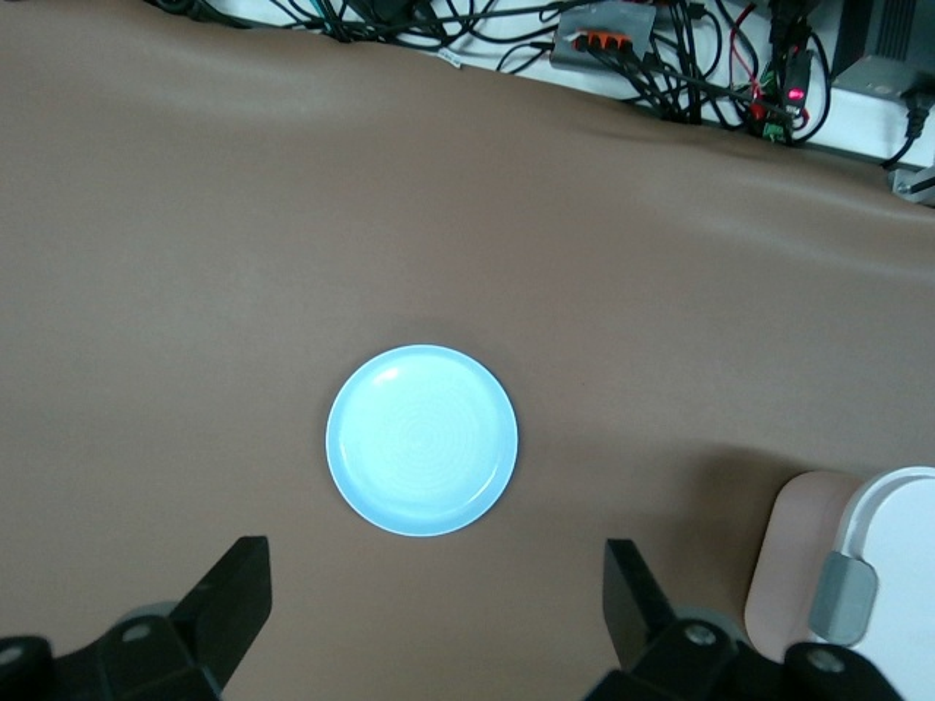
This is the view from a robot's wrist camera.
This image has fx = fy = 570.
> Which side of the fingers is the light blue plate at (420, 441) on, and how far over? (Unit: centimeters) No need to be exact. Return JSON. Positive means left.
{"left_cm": 4}
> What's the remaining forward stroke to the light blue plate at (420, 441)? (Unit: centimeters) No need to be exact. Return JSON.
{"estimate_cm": 40}
